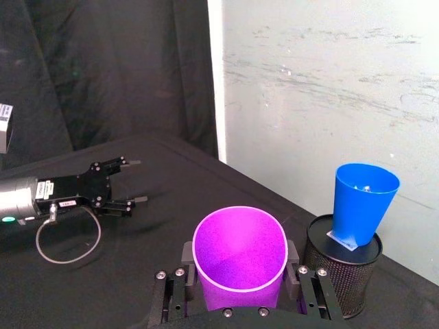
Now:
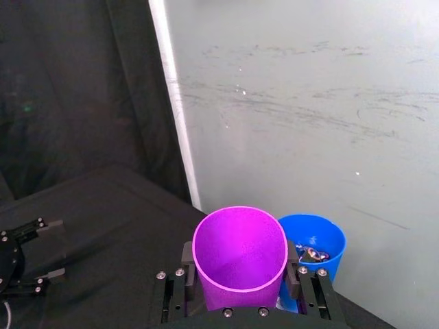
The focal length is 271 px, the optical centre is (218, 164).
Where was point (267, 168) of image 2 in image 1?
[301, 146]
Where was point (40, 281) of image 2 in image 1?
[129, 203]
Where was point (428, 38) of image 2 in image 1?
out of view
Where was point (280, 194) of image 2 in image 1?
[311, 171]
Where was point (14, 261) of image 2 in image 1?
[108, 186]
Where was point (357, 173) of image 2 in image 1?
[392, 155]
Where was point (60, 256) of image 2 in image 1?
[122, 197]
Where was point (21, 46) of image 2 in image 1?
[94, 12]
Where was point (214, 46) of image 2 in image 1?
[265, 26]
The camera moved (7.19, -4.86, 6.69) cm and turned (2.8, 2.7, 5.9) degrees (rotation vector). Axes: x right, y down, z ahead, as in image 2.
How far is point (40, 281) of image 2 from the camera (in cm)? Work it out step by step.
Match in image 1: (129, 203)
Lens distortion: small
With the camera's turn undone = (129, 203) rotated by (-2.8, -2.7, -5.9) degrees = (119, 227)
Shift in x = 119 − 40 = 79 px
Pixels from centre = 119 − 218 = -99 px
Depth = (focal length × move right − pixels from centre × move ahead) / shift = (271 × 7.19 − (-99) × 6.69) / 79 = (1948.49 − (-662.31)) / 79 = 2610.8 / 79 = 33.0 cm
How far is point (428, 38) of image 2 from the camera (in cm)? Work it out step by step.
Match in image 1: out of view, so can't triangulate
Estimated depth ≈ 39.8 cm
